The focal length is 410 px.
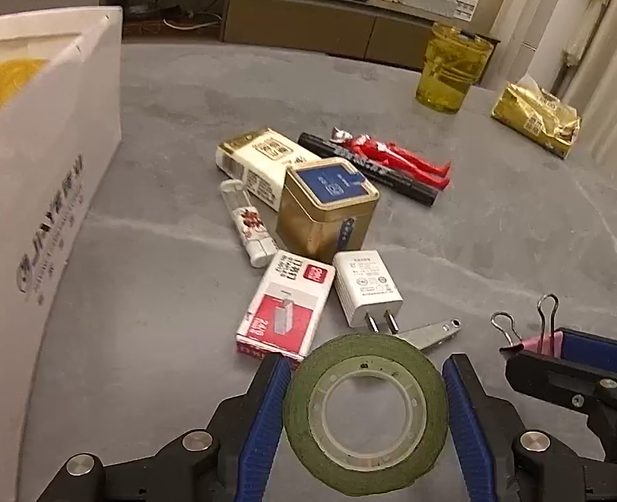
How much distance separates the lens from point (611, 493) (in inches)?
2.10

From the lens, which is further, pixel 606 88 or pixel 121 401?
pixel 606 88

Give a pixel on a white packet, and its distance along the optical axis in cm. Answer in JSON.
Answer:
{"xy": [267, 163], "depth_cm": 29.8}

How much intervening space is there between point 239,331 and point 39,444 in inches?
4.84

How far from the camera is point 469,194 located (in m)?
0.371

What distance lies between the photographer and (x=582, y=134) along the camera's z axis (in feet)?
5.208

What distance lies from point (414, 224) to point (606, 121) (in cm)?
180.8

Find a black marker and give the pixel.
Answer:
(373, 169)

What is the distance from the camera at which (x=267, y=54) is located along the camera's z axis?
0.551 metres

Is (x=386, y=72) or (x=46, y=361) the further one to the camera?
(x=386, y=72)

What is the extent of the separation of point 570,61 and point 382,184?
5.900ft

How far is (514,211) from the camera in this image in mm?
367

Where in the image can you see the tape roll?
(364, 413)

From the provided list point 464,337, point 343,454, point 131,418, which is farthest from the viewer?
point 464,337

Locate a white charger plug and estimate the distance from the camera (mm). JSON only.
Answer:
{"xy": [367, 287], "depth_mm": 232}

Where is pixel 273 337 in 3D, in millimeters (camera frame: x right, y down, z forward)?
(-18, 44, 204)

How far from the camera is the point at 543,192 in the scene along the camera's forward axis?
0.412 metres

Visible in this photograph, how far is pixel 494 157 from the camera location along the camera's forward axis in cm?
44.8

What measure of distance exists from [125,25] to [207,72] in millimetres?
1222

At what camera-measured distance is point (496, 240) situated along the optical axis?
325mm

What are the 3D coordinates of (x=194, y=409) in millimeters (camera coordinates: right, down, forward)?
(-57, 76, 184)

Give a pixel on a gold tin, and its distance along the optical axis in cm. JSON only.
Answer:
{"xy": [328, 209], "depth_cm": 23.0}

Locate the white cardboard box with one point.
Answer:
[1,206]
